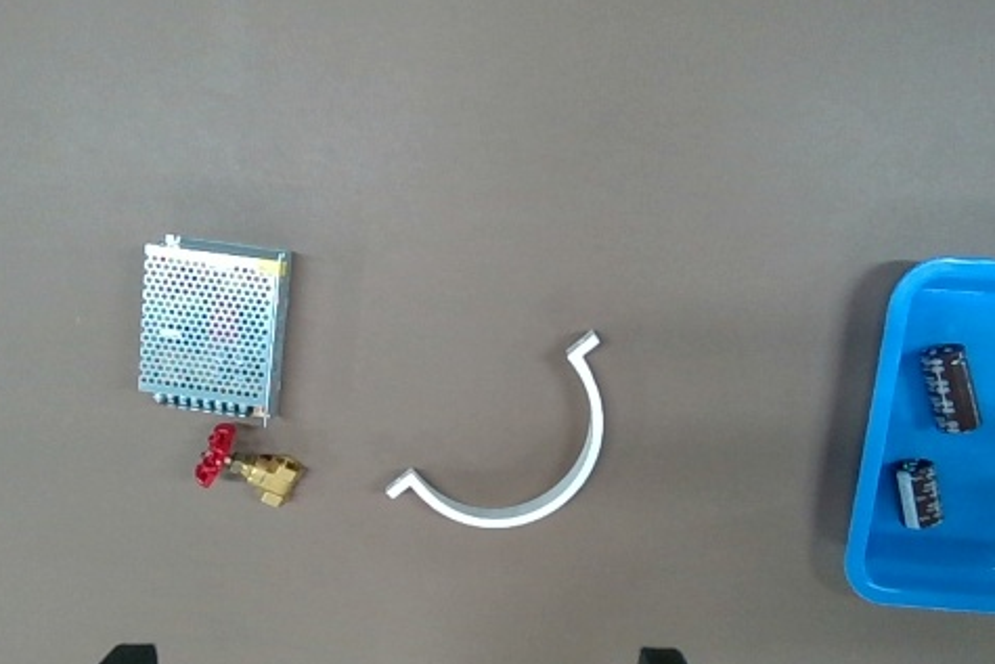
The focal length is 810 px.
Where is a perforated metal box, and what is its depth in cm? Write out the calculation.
Pixel: (216, 298)
Endpoints: (203, 412), (219, 243)
Apparent size = sqrt((219 - 203)**2 + (412 - 243)**2) = 170 px
True size ~ 12.6 cm
Depth = focal length * true size / apparent size = 810 * 12.6 / 170 = 60.0 cm
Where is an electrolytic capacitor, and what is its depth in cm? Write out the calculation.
Pixel: (947, 371)
Endpoints: (940, 347), (961, 432)
Apparent size = sqrt((961 - 940)**2 + (432 - 347)**2) = 88 px
True size ~ 6.5 cm
Depth = focal length * true size / apparent size = 810 * 6.5 / 88 = 59.8 cm
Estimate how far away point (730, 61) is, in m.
0.57
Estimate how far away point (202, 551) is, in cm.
66.8
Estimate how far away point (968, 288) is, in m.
0.59
